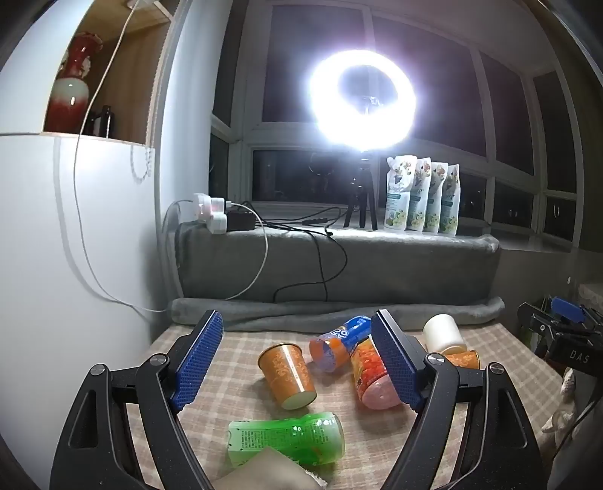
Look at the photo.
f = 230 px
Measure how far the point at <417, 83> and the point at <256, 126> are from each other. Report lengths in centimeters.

~101.9 centimeters.

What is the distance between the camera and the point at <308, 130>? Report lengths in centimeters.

~109.7 centimeters.

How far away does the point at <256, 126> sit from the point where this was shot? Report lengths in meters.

~1.086 meters.

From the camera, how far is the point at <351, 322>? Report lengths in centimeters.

~39.3 centimeters.

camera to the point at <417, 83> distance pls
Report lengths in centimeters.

~99.5 centimeters.

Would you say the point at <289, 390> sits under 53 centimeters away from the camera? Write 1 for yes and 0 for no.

1

